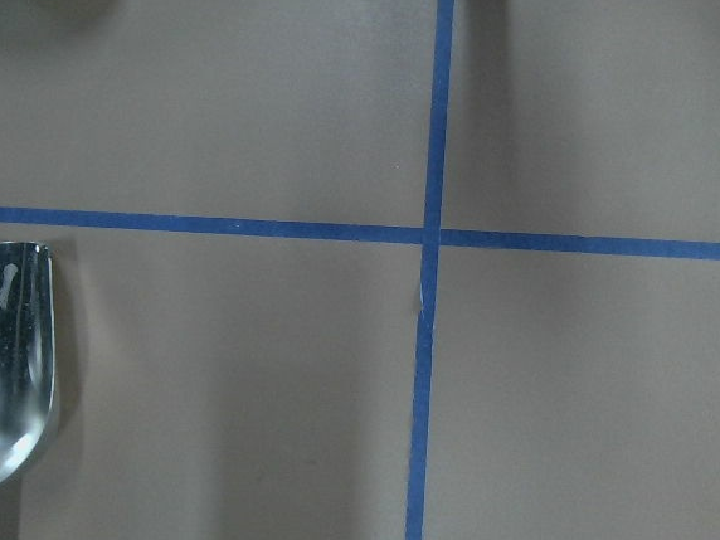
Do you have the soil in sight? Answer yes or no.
no
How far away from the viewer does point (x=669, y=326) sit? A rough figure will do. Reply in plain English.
The distance from the camera to point (x=669, y=326) is 33 cm.
